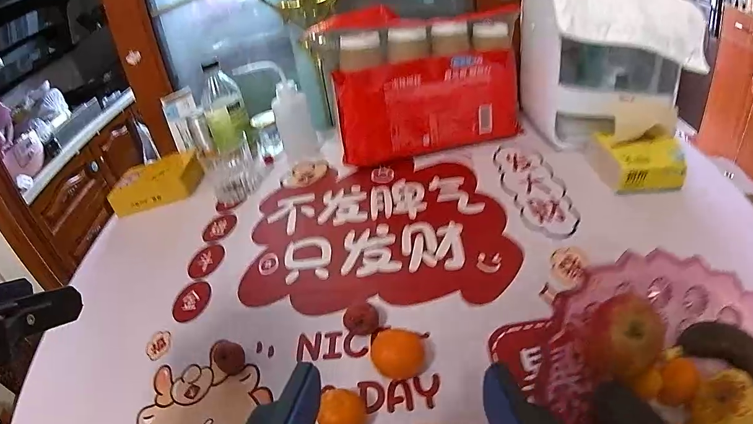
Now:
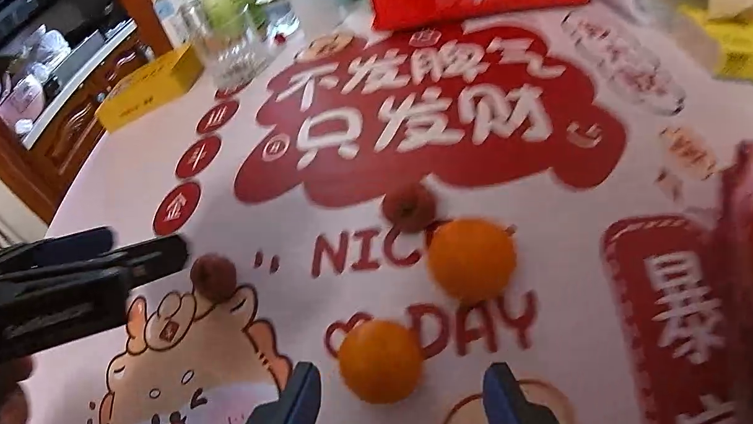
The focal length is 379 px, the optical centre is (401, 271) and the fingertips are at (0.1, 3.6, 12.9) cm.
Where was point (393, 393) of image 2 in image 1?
out of view
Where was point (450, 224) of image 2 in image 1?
[387, 331]
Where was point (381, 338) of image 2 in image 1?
[341, 398]
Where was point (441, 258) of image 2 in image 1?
[379, 352]
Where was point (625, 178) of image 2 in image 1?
[514, 294]
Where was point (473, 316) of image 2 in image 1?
[399, 388]
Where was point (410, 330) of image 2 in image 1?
[359, 396]
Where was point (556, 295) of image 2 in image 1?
[453, 376]
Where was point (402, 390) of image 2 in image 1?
out of view
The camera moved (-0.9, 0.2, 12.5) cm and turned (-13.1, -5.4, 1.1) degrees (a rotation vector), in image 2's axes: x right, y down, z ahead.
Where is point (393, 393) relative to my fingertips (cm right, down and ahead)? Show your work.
In image 1: out of view, so can't triangulate
Depth by eye ~ 16.2 cm
Right of the camera ~ -0.3 cm
Down from the camera ~ 5.4 cm
From the fingertips = (right, down, depth) - fingertips = (-0.3, 5.4, 16.2) - (0.1, 3.6, 12.9) = (-0.4, 1.8, 3.3) cm
Would the fingertips close on that exact spot? no
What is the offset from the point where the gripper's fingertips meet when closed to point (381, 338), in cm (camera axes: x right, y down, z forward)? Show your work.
In image 1: (341, 398)
Lens distortion: too large to triangulate
Depth by eye ~ 16.4 cm
Right of the camera = (x - centre x) * depth / focal length = (381 - 401) * 16.4 / 379 = -0.9 cm
Down from the camera = (y - centre y) * depth / focal length = (338 - 271) * 16.4 / 379 = 2.9 cm
From the fingertips = (right, down, depth) - fingertips = (-0.9, 2.9, 16.4) - (0.1, 3.6, 12.9) = (-1.0, -0.7, 3.5) cm
Would the fingertips close on that exact spot? no
